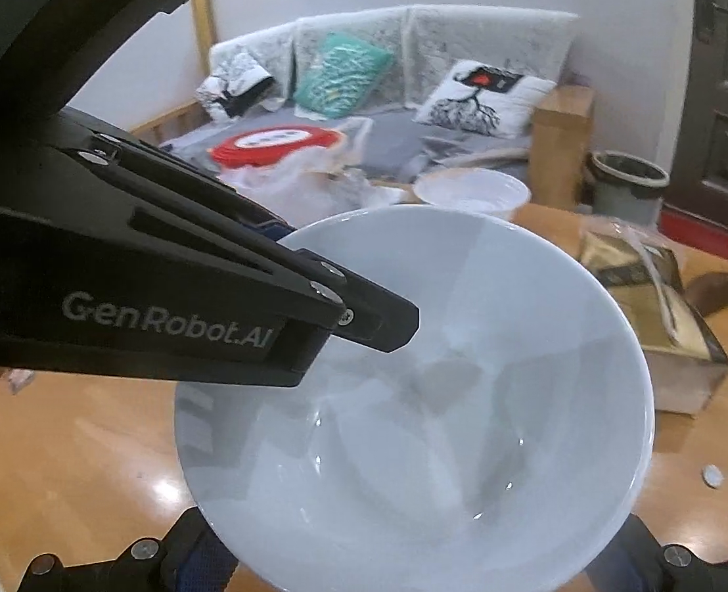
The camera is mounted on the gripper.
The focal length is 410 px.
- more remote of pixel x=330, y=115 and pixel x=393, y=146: pixel x=330, y=115
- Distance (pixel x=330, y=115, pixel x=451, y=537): 168.9 cm
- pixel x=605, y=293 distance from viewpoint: 9.9 cm
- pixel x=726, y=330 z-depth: 29.0 cm
